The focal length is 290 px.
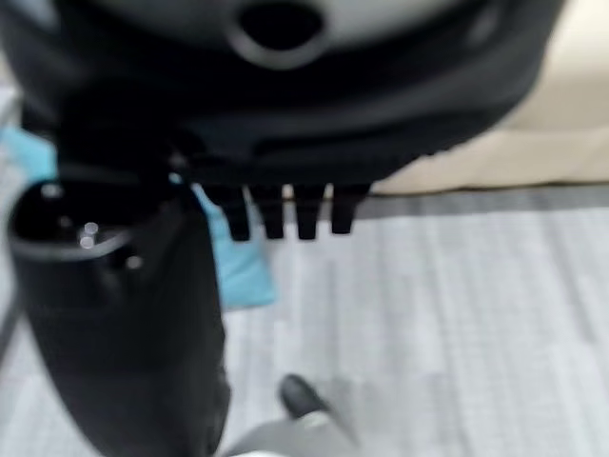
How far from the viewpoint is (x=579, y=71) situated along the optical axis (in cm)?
36.9

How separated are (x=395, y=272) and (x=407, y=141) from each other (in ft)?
2.05

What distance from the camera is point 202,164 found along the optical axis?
0.214ft

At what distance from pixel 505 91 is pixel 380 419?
0.62 meters

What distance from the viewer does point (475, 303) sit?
599mm

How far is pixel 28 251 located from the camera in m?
0.07

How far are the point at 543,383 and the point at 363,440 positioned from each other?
348 mm

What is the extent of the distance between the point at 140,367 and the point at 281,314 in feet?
1.91

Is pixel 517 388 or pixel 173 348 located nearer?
pixel 173 348

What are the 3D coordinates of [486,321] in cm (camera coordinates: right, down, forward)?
(36.9, 16.8, 58.2)

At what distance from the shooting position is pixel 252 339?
2.093ft

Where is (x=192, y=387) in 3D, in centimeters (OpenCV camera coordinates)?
(-4.0, 5.4, 10.4)

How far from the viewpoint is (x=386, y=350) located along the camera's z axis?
1.922 feet

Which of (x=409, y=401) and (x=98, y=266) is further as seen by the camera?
(x=409, y=401)

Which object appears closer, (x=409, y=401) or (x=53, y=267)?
(x=53, y=267)

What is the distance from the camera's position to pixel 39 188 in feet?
0.27

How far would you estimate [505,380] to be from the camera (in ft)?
1.76

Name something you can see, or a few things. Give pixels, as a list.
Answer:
- cushion [239,271]
- sofa [542,143]
